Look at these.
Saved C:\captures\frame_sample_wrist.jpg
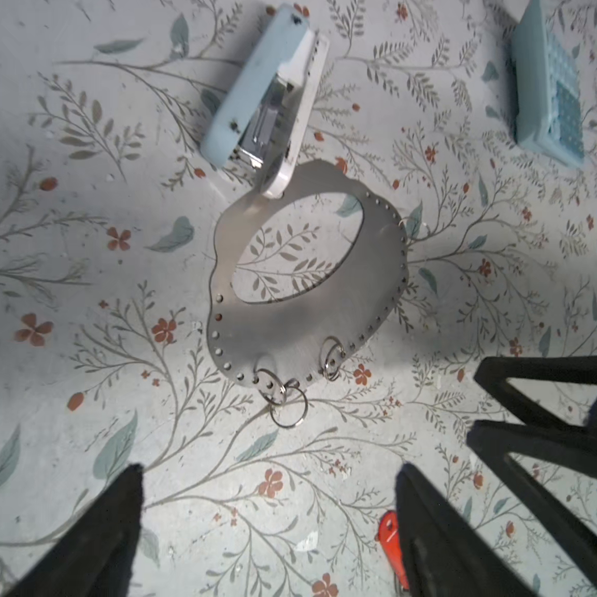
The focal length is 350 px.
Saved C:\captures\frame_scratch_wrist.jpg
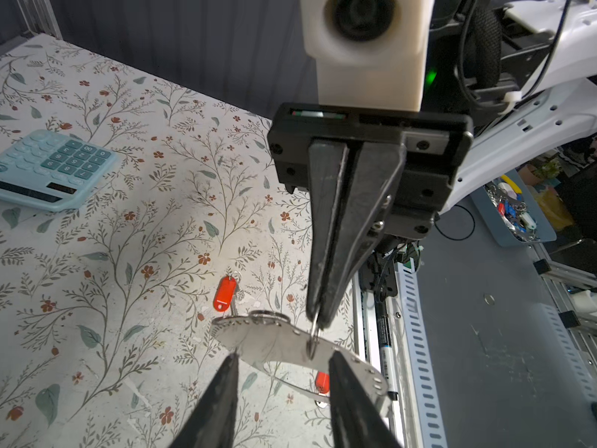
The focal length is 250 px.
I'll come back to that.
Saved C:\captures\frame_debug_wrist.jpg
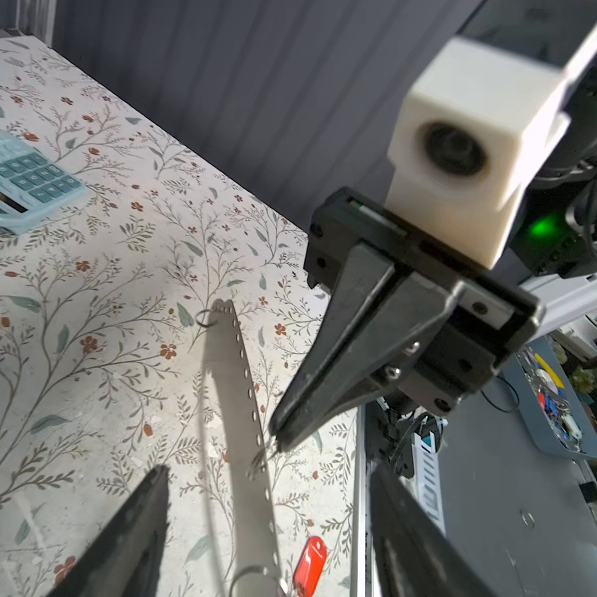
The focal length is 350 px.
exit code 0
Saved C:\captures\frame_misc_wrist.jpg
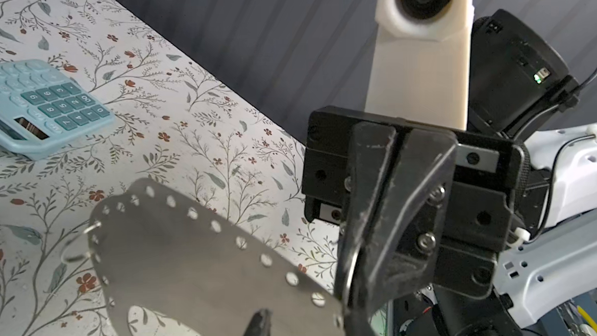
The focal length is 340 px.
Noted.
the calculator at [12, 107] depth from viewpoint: 34.7 centimeters.
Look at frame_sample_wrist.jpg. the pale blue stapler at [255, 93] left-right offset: 0.4 centimeters left.
